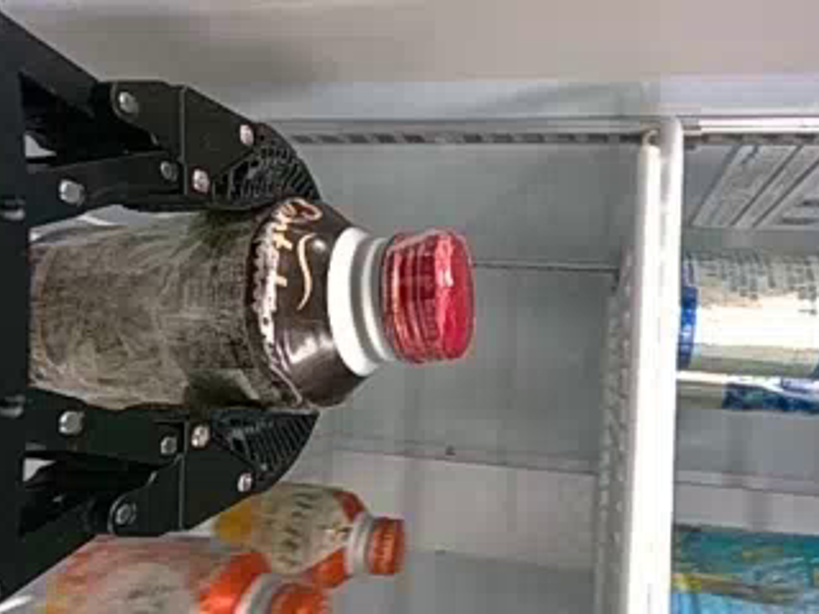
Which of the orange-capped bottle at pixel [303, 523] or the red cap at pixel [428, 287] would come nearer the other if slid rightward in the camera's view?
the orange-capped bottle
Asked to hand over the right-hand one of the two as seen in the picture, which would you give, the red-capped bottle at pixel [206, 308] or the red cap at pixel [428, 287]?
the red cap
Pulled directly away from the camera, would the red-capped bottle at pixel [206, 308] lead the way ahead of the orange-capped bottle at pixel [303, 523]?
no
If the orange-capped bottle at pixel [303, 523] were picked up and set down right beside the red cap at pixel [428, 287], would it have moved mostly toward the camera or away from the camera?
toward the camera
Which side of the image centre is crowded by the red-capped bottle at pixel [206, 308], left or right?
left
